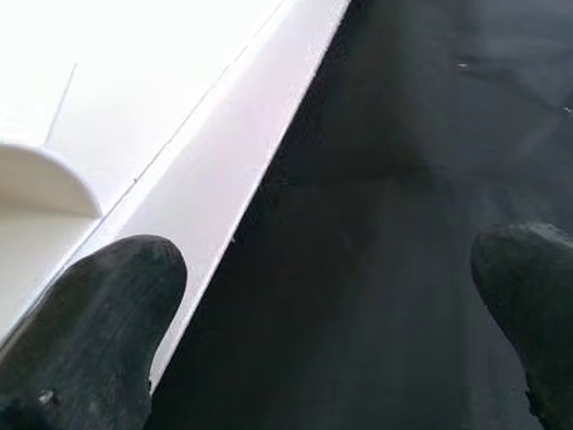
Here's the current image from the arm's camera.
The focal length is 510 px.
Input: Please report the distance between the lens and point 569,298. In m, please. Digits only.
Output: 0.074
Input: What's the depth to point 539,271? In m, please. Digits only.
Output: 0.081
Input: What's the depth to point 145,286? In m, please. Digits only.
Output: 0.082
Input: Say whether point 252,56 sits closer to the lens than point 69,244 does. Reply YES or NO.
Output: NO
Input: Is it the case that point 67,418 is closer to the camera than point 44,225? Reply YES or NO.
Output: YES
